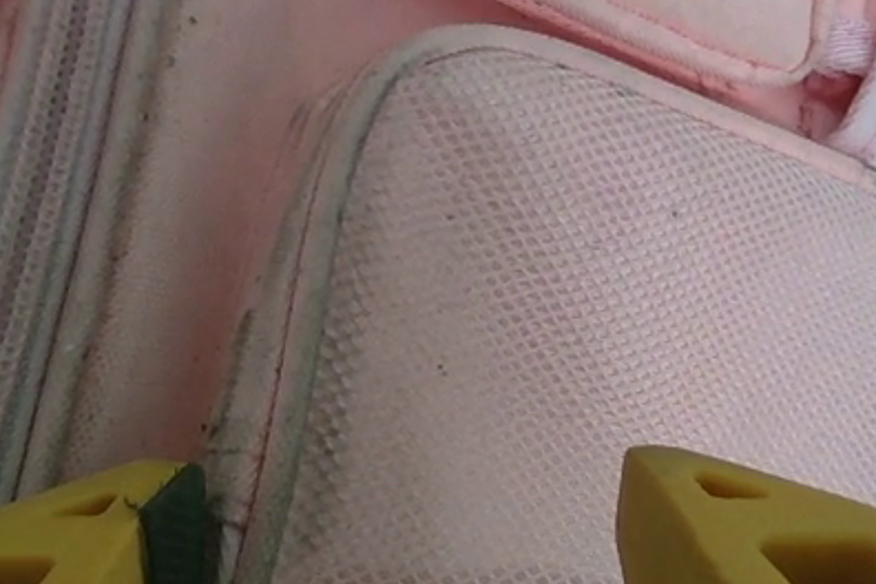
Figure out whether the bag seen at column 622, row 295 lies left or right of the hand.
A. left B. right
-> B
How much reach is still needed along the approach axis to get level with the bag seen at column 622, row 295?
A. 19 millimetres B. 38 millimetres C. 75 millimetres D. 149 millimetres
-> B
